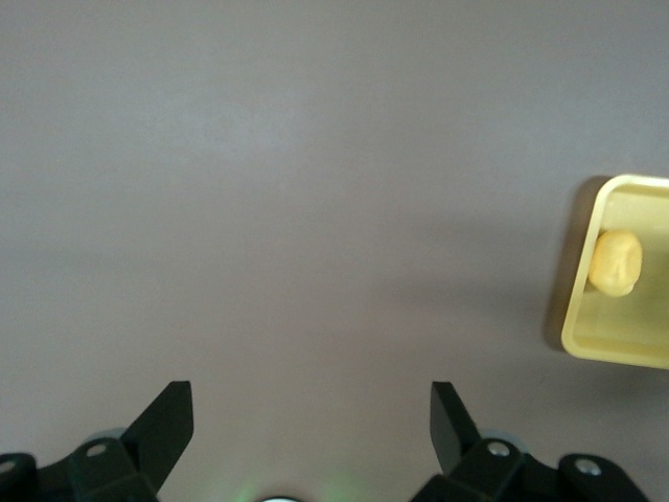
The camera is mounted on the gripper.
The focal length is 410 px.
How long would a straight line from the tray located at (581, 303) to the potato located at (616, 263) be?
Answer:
About 8.3 cm
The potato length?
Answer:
About 9.0 cm
